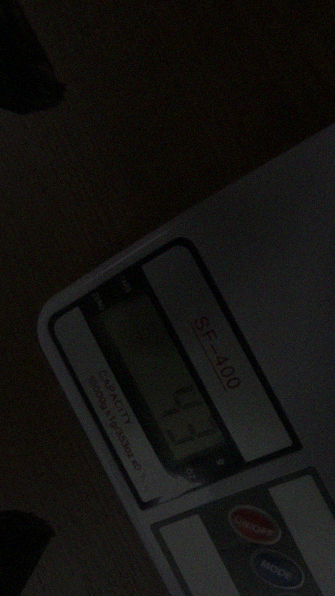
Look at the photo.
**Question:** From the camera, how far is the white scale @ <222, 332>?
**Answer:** about 12.0 cm

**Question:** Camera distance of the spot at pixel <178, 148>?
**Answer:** about 14.5 cm

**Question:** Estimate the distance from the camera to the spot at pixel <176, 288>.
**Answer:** about 12.4 cm

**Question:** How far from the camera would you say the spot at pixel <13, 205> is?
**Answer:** about 15.9 cm

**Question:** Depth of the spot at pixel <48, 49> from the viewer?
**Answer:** about 15.5 cm

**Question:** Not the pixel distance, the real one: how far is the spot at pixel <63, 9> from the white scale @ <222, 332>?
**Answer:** about 12.5 cm

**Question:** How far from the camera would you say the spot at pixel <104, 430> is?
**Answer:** about 13.5 cm

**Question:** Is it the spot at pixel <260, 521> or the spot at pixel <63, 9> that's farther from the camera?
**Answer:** the spot at pixel <63, 9>

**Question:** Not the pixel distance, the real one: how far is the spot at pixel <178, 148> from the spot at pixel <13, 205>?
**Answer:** about 6.3 cm

